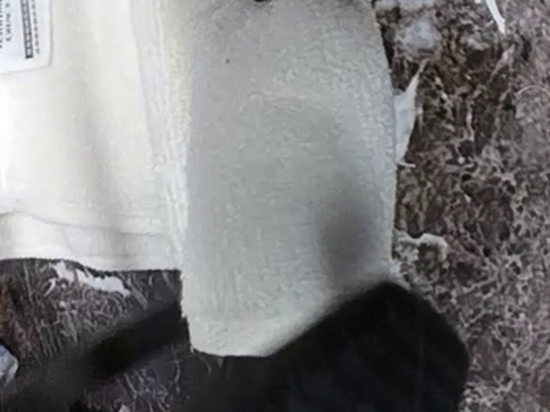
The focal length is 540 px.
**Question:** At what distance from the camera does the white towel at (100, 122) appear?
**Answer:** 5.8 inches

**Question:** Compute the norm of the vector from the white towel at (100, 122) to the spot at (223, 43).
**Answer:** 2.7 inches

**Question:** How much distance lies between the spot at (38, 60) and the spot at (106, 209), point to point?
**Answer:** 2.0 inches

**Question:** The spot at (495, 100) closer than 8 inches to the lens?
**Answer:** yes

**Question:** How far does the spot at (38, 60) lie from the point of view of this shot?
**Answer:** 5.9 inches

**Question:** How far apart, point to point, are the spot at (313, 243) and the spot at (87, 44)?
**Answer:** 3.6 inches

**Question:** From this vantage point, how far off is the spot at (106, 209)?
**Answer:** 6.2 inches

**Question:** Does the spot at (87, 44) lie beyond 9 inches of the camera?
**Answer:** no

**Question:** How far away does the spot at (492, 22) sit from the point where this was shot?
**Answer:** 3.9 inches

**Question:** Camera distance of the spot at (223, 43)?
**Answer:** 3.6 inches

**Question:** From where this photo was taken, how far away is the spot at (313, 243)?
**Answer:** 3.7 inches

